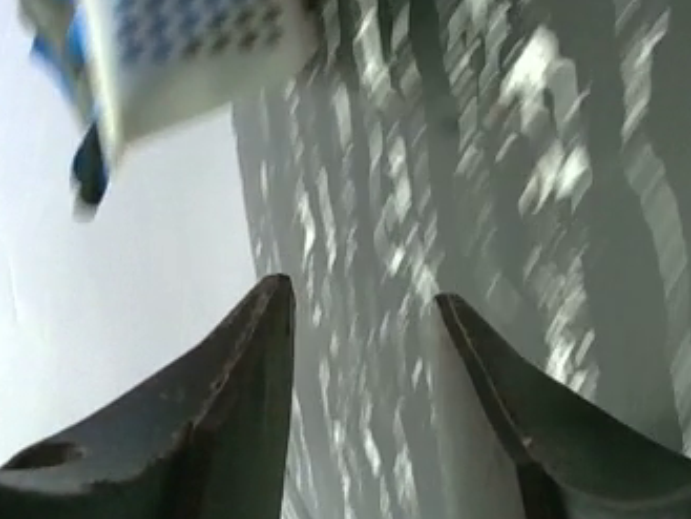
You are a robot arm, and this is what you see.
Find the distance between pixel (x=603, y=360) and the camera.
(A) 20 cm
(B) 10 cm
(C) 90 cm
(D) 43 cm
(A)
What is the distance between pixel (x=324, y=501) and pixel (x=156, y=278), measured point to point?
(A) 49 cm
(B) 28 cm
(B)
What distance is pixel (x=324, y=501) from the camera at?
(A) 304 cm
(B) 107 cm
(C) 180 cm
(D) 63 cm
(D)
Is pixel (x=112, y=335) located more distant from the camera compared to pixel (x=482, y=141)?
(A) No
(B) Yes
(B)
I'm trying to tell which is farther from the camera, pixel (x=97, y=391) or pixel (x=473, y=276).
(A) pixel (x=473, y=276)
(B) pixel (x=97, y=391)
(B)
